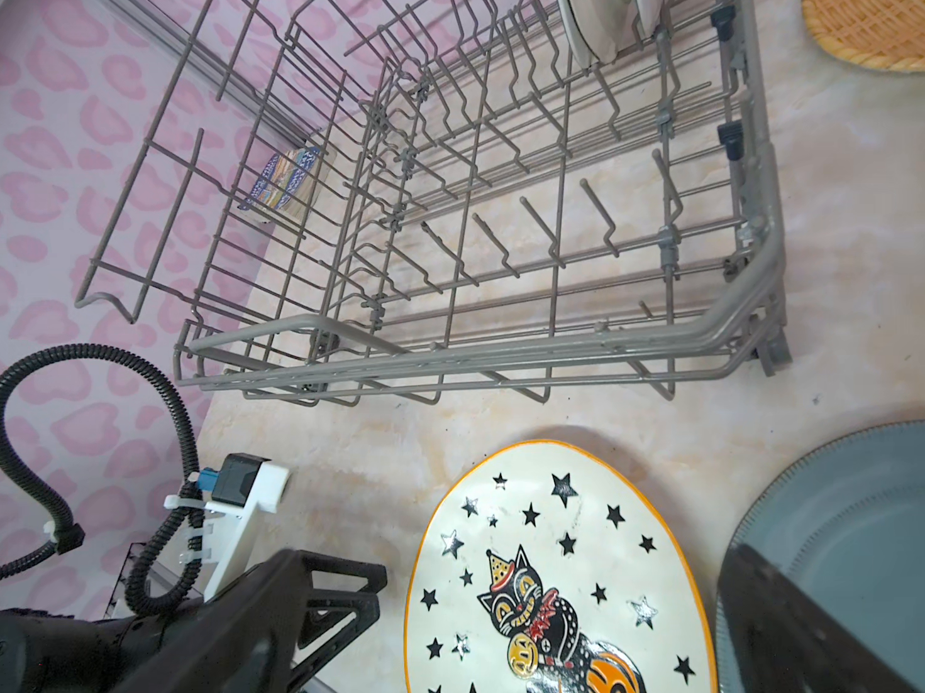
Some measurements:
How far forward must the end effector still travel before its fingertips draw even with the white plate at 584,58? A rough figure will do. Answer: about 12 inches
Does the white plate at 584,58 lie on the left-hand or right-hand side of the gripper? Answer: right
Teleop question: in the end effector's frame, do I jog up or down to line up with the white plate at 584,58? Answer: up
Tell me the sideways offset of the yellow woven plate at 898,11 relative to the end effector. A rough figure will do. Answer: right by 11 inches
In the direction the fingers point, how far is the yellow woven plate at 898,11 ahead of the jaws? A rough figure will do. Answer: about 11 inches
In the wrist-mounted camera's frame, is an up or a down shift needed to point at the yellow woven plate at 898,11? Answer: up
